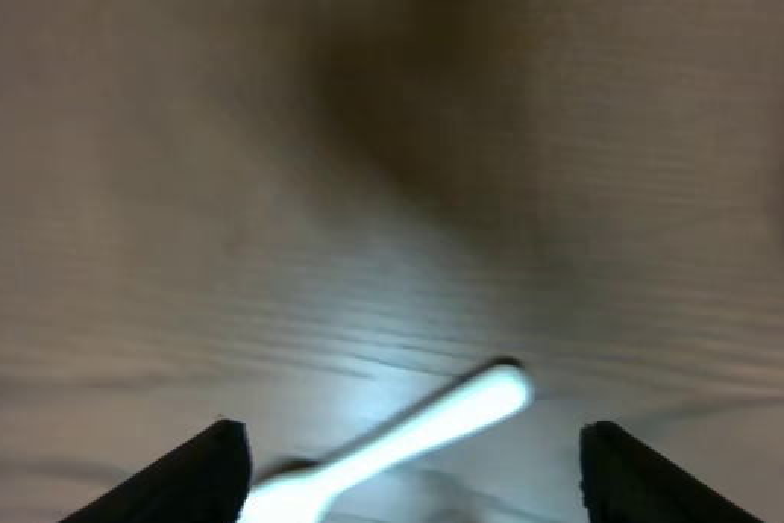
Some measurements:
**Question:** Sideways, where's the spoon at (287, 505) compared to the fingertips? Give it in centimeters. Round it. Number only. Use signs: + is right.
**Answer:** -6

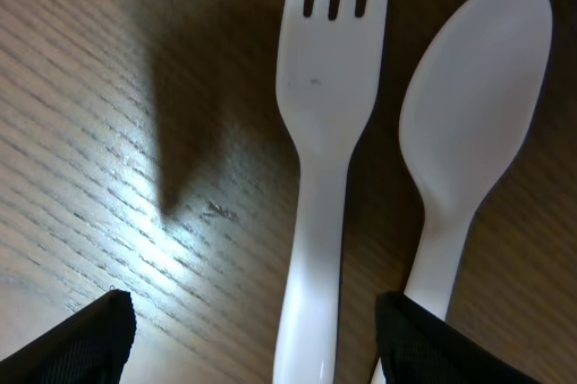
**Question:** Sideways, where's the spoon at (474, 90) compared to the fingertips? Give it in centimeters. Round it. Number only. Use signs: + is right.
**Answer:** 6

